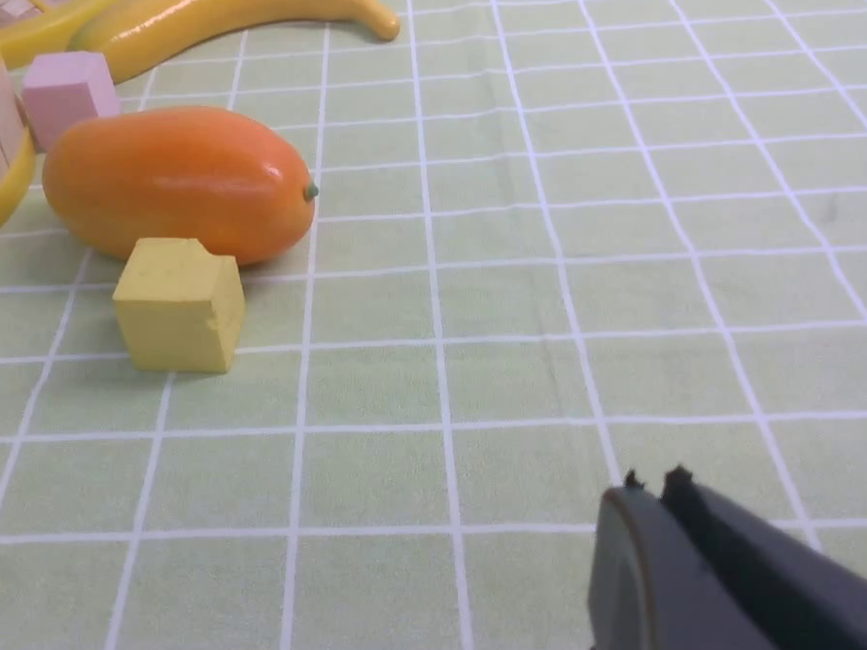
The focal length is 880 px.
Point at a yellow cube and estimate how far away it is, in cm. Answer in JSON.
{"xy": [180, 307], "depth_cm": 29.6}
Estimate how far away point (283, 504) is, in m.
0.272
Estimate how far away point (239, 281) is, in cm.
32.9
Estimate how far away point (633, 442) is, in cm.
27.5
